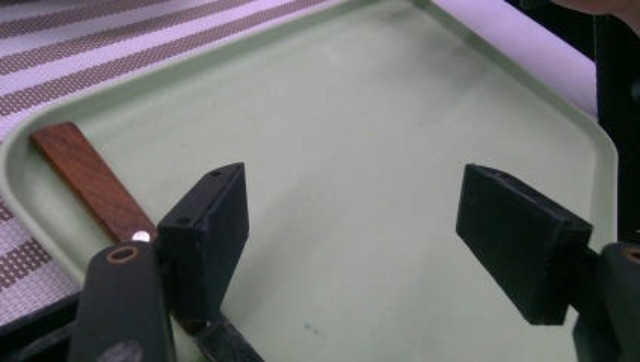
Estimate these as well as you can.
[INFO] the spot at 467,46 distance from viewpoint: 0.338 metres
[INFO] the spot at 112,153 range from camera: 0.144 metres
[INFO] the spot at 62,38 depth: 0.173 metres
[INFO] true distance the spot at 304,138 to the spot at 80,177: 0.108 metres
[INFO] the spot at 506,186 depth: 0.083 metres
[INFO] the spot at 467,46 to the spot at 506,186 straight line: 0.311 metres
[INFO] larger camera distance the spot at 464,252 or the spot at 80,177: the spot at 464,252
